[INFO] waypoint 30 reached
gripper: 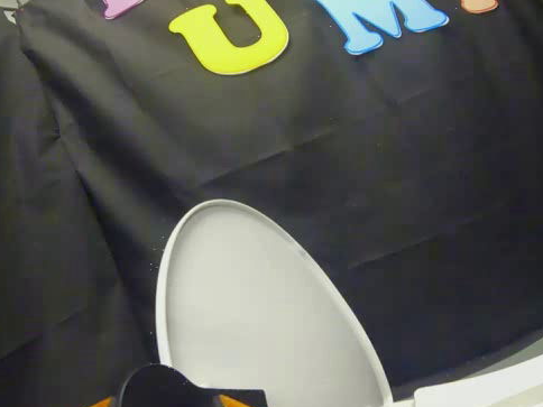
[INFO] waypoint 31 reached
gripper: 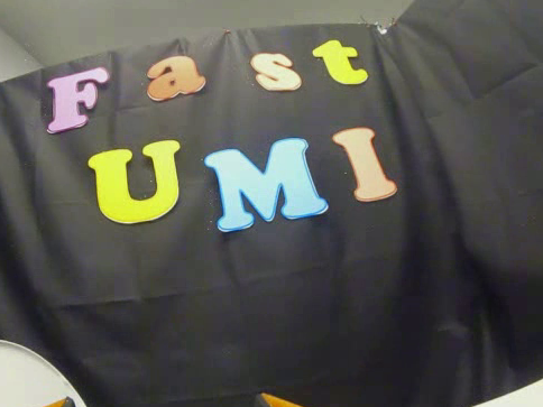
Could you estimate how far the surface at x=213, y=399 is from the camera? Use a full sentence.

The picture puts the surface at x=213, y=399 at a depth of 945 millimeters.

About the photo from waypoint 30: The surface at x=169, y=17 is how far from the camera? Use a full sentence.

Looking through the camera, the surface at x=169, y=17 is about 910 millimeters away.

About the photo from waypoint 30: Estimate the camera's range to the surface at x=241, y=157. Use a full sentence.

The surface at x=241, y=157 appears at a camera distance of 951 millimeters.

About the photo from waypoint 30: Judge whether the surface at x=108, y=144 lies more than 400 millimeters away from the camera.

yes

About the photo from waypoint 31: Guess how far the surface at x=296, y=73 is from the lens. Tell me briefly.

The surface at x=296, y=73 is at a depth of 1292 millimeters.

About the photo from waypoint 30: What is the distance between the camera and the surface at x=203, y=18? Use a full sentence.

The surface at x=203, y=18 has a depth from the camera of 903 millimeters.

